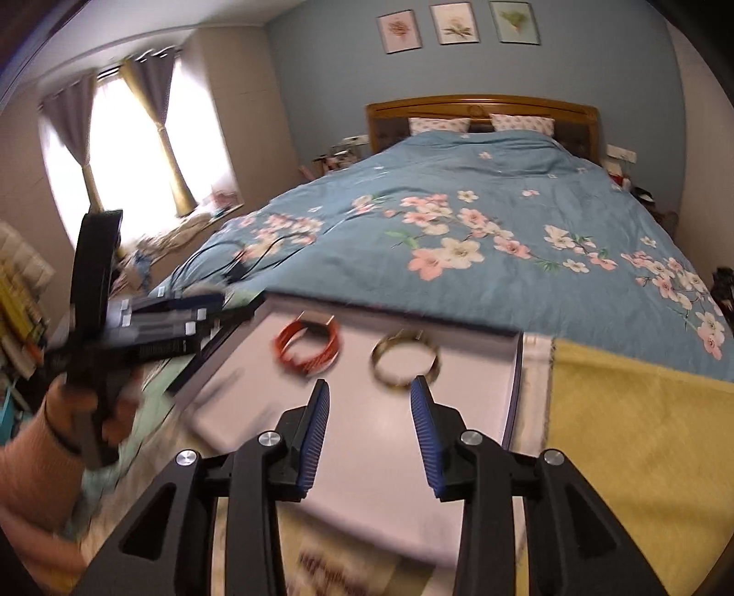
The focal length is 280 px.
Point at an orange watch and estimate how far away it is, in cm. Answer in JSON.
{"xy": [319, 323], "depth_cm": 28.0}
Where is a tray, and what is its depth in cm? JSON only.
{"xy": [370, 489], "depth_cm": 16.9}
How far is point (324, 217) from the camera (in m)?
0.930
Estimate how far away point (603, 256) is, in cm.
47.6
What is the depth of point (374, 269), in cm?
50.1
